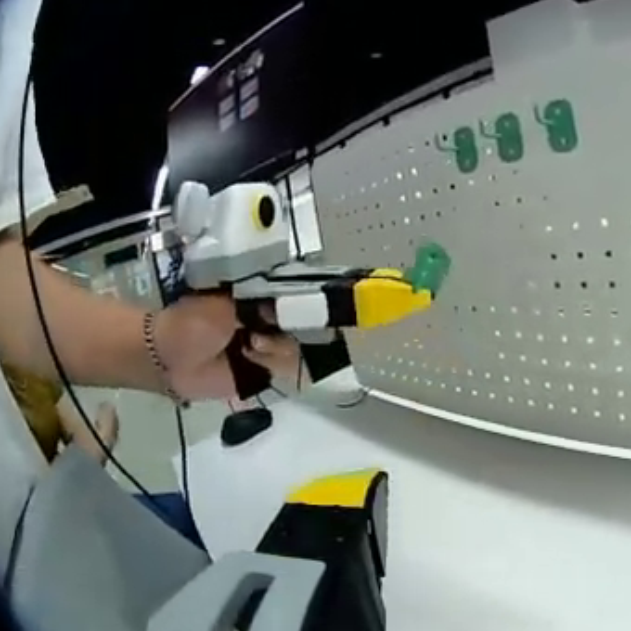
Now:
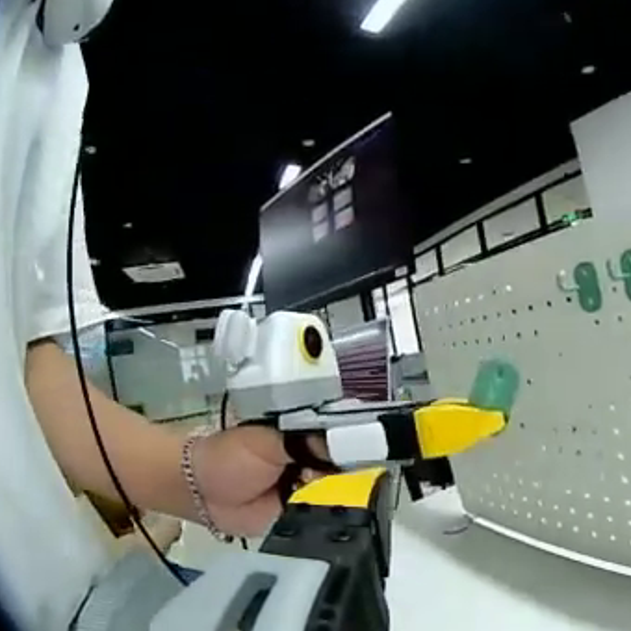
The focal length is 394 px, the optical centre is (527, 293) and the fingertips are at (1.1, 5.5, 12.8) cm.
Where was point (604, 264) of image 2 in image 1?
[478, 126]
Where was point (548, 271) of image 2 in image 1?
[430, 135]
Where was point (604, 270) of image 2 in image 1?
[479, 131]
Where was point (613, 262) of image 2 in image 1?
[487, 124]
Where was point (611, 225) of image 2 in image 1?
[490, 94]
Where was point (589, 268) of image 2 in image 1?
[467, 132]
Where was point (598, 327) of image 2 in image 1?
[476, 188]
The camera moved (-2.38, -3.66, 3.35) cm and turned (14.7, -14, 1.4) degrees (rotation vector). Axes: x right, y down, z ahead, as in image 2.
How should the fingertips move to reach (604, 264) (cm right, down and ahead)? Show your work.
Match in image 1: (478, 126)
Lens distortion: too large to triangulate
Depth ≈ 33.6 cm
Right of the camera = (x - centre x) * depth / focal length = (604 - 527) * 33.6 / 394 = 6.6 cm
Down from the camera = (y - centre y) * depth / focal length = (264 - 293) * 33.6 / 394 = -2.5 cm
Offset = (right, down, depth) - fingertips = (6.6, -2.5, 33.6) - (1.1, 5.5, 12.8) = (5.5, -8.0, 20.8) cm
Would closing now pinch that exact spot? no
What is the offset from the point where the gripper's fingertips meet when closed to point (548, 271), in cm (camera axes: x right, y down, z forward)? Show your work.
Match in image 1: (430, 135)
Lens distortion: too large to triangulate
Depth ≈ 38.2 cm
Right of the camera = (x - centre x) * depth / focal length = (548 - 527) * 38.2 / 394 = 2.0 cm
Down from the camera = (y - centre y) * depth / focal length = (271 - 293) * 38.2 / 394 = -2.1 cm
Offset = (right, down, depth) - fingertips = (2.0, -2.1, 38.2) - (1.1, 5.5, 12.8) = (0.9, -7.6, 25.4) cm
Would closing now pinch that exact spot? no
